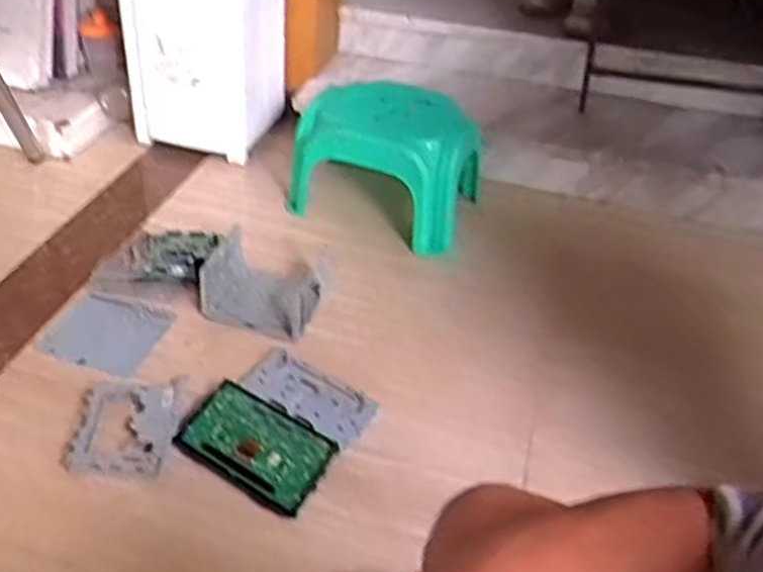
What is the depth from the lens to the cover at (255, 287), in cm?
122.8
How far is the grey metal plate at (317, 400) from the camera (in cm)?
108.2
